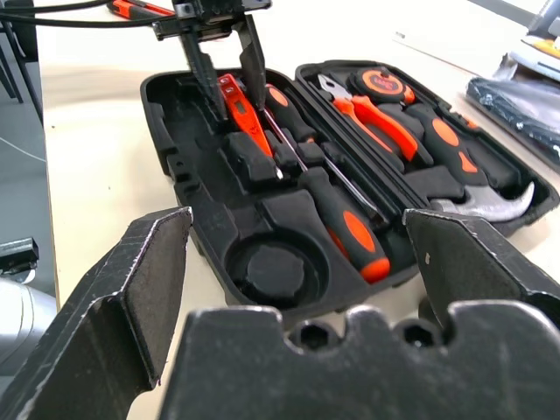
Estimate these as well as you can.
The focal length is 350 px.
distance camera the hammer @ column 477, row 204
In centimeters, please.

Depth: 26.0 centimeters.

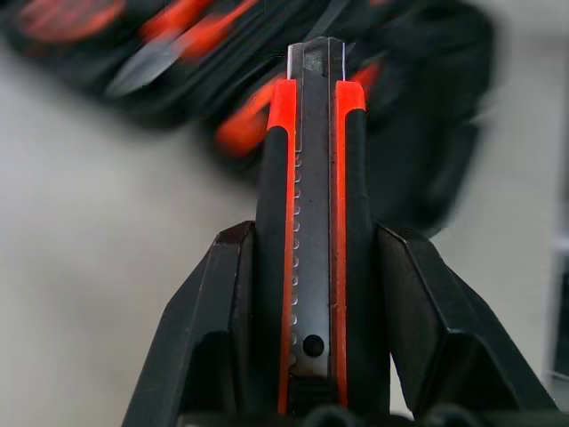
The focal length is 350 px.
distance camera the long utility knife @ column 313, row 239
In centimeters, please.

Depth: 8.6 centimeters.

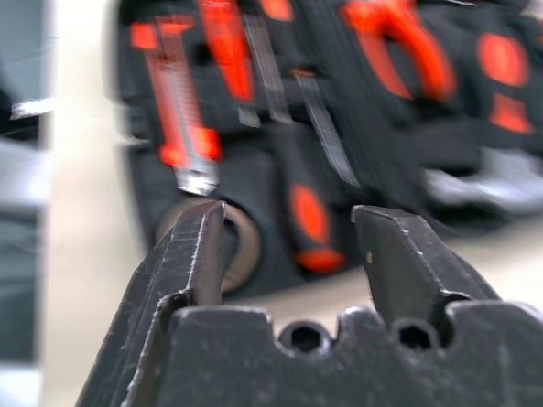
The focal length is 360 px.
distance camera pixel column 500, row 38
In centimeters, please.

Depth: 24.0 centimeters.

